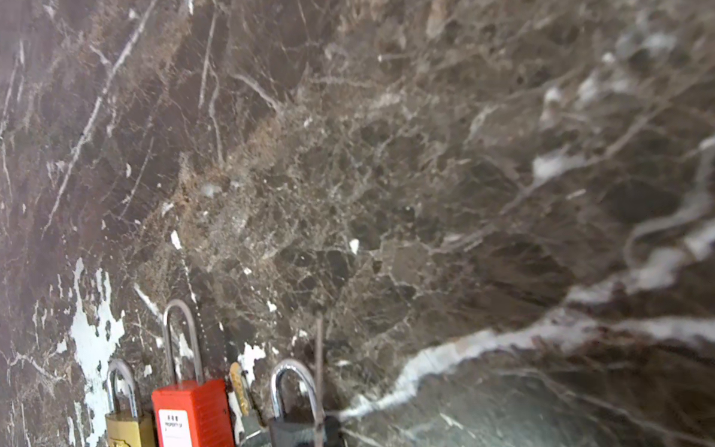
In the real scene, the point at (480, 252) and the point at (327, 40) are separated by 93 mm, point to point.
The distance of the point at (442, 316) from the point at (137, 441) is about 202 mm.
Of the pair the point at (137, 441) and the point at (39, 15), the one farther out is the point at (39, 15).
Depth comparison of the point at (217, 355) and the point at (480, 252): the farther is the point at (217, 355).
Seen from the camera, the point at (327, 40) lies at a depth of 155 mm.
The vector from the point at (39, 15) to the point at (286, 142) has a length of 340 mm.
